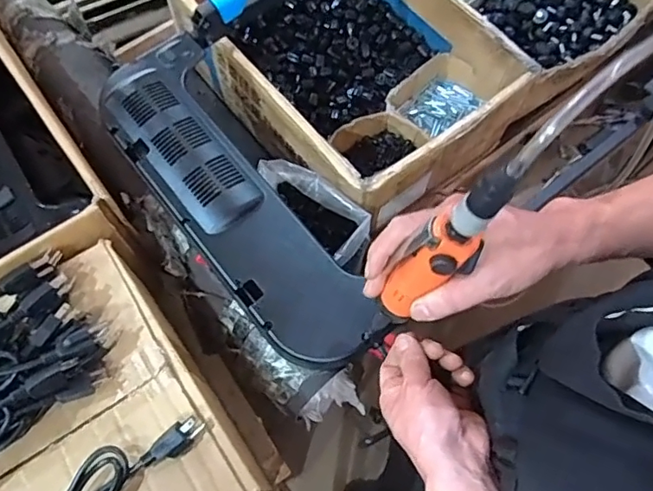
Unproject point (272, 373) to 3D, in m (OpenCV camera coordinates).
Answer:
(-0.065, 0.150, 0.611)

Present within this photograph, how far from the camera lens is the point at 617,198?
0.437m

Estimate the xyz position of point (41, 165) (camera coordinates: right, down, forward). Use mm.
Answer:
(-476, -130, 868)

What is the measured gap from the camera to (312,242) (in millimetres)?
619

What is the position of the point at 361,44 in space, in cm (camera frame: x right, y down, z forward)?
(5.8, -35.4, 97.5)

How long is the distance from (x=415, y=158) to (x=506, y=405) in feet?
1.211

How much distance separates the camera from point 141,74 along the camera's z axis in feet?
2.295

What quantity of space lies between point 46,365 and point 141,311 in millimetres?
108

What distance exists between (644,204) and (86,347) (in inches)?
20.43

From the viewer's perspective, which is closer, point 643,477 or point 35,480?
point 643,477

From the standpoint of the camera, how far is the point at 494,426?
0.472 meters

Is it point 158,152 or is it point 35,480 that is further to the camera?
point 158,152

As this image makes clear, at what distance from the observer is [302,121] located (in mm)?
758

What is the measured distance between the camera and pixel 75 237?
59.2cm

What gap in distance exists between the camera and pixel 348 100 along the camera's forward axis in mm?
958

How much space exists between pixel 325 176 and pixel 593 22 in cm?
59.8

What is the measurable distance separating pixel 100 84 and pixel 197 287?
0.342 meters

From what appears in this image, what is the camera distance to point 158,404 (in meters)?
0.541

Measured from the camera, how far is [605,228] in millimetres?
428

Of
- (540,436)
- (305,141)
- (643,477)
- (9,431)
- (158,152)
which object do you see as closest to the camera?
(643,477)

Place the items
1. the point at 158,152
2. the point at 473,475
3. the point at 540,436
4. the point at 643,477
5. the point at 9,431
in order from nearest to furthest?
the point at 643,477, the point at 540,436, the point at 473,475, the point at 9,431, the point at 158,152

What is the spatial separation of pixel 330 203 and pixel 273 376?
0.259 m
